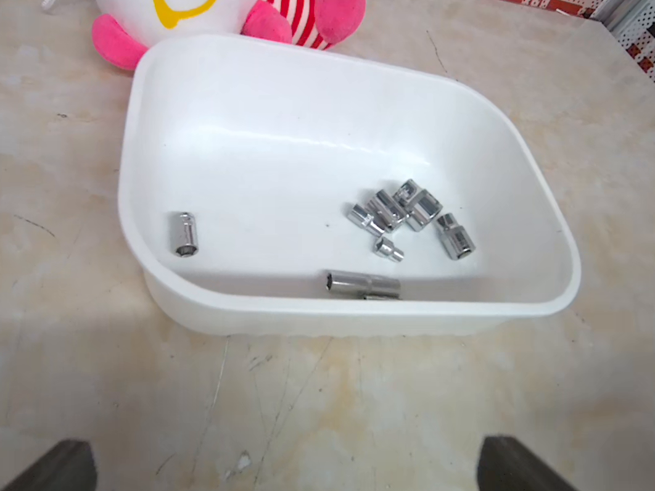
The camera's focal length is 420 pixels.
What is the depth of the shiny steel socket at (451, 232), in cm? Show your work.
Physical size ≈ 3.1 cm
Edge pixels: (442, 215), (465, 256)
Apparent size = √((465 − 442)² + (256 − 215)²) = 47 px
Depth = focal length × physical size ÷ apparent size = 420 × 3.1 ÷ 47 = 27.7 cm
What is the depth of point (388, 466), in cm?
21.1
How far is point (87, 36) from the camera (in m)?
0.311
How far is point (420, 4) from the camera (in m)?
0.498
